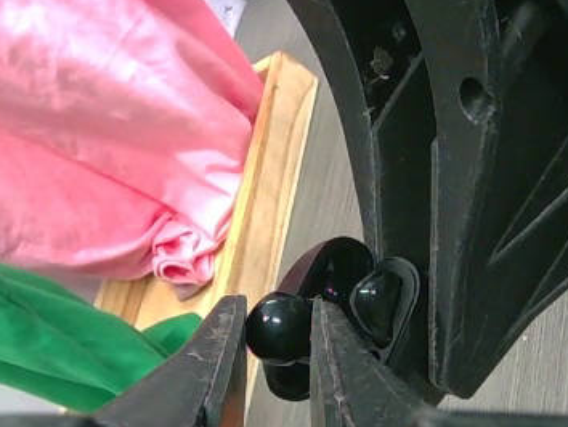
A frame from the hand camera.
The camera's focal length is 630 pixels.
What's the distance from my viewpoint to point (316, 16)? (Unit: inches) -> about 6.3 in
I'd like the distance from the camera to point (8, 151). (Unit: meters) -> about 0.589 m
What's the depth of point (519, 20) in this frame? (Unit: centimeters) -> about 12.5 cm
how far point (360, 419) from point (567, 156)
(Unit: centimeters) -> about 10.2 cm
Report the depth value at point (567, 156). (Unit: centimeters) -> about 15.1 cm
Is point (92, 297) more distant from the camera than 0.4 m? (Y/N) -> Y
